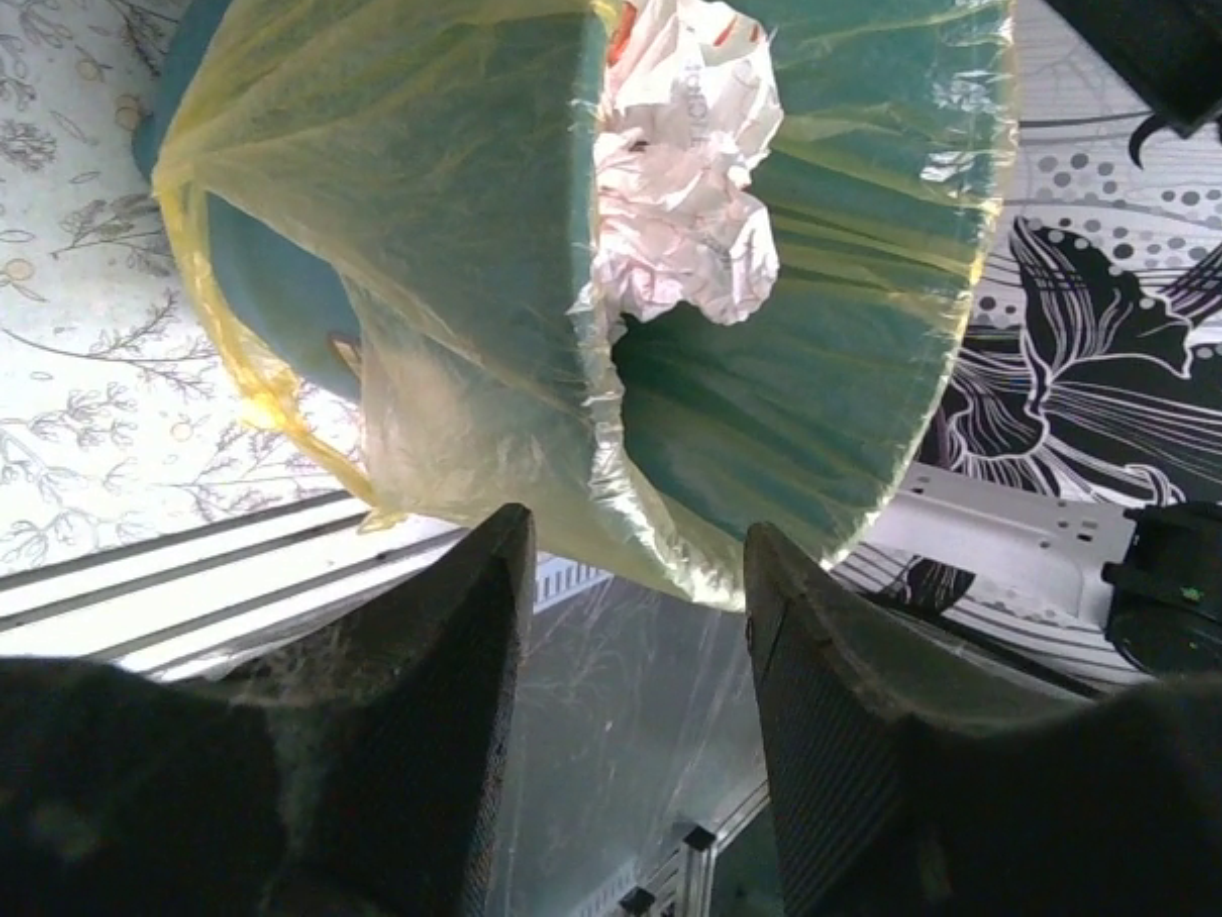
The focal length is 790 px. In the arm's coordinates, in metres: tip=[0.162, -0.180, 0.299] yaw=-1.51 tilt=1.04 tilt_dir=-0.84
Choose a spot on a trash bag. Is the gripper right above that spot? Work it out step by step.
Trash bag: at (752, 423)
Going straight down, the gripper lands at: (62, 329)
Error right in the image: about 0.204 m
Error up in the image: about -0.045 m
Image right, in the arm's axes = (cos(yaw), sin(yaw)) = (cos(-1.51), sin(-1.51)) = (0.061, -0.998)
Image up, in the arm's axes = (-sin(yaw), cos(yaw)) = (0.998, 0.061)
Move = error right * image right + error up * image up = 0.204 * (0.061, -0.998) + (-0.045) * (0.998, 0.061) = (-0.032, -0.206) m
New position = tip + move = (0.162, -0.180) + (-0.032, -0.206) = (0.130, -0.386) m
Distance to move = sqrt((-0.032)^2 + (-0.206)^2) = 0.208 m
Lined up (within 0.02 m)? 0.208 >= 0.02, so no
